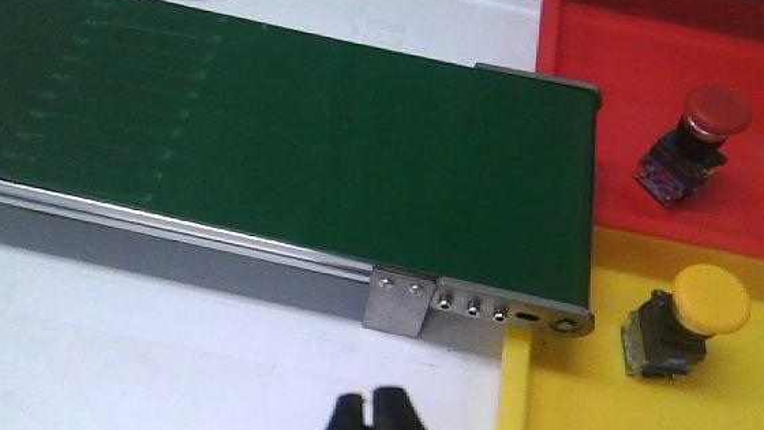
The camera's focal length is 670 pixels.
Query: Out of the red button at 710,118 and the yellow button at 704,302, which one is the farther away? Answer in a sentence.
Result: Measured from the camera, the farther of the red button at 710,118 and the yellow button at 704,302 is the red button.
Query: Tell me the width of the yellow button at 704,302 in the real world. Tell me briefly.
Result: Measured across, the yellow button at 704,302 comes to 37 mm.
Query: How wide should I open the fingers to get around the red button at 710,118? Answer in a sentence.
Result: The true width of the red button at 710,118 is 37 mm.
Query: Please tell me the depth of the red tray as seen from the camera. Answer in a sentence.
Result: Measured from the camera, the red tray is 541 mm away.
